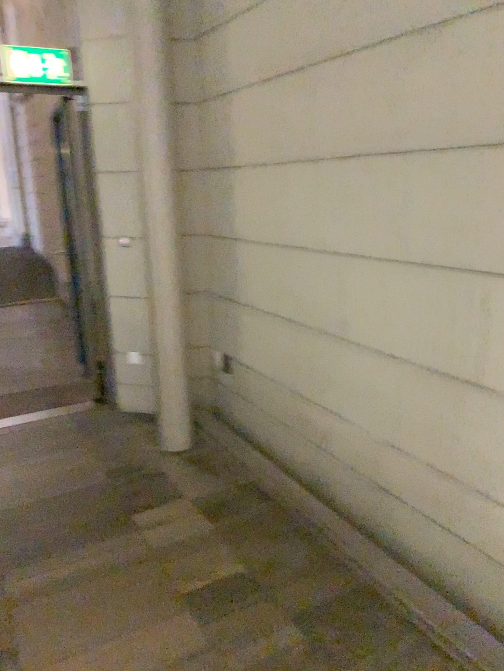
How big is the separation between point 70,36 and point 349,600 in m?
3.50

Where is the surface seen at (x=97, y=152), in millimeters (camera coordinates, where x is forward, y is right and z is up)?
(3559, -981, 1125)

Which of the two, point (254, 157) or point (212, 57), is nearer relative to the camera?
point (254, 157)

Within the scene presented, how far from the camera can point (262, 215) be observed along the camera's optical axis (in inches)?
117

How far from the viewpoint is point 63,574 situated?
7.53 feet

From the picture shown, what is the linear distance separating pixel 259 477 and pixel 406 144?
5.83 feet

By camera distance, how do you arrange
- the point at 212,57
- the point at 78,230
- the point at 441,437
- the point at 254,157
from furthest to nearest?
the point at 78,230, the point at 212,57, the point at 254,157, the point at 441,437

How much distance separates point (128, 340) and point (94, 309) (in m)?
0.36

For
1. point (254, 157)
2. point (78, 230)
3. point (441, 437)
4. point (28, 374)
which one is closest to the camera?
point (441, 437)

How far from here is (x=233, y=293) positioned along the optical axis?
11.1ft

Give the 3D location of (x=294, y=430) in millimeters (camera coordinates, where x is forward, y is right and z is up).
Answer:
(3039, 235, -555)

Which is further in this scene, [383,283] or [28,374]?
[28,374]

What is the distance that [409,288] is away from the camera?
7.03ft

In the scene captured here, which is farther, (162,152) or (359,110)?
(162,152)

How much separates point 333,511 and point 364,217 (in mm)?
1481

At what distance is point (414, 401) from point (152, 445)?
5.82 feet

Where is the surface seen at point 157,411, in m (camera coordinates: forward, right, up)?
(3.32, -0.56, -0.50)

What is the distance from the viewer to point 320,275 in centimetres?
262

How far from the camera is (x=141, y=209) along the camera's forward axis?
10.5 feet

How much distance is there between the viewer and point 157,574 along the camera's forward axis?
2281 mm

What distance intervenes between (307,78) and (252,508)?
2.02m

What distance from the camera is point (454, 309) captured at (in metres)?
1.97

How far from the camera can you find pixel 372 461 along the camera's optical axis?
2488 mm
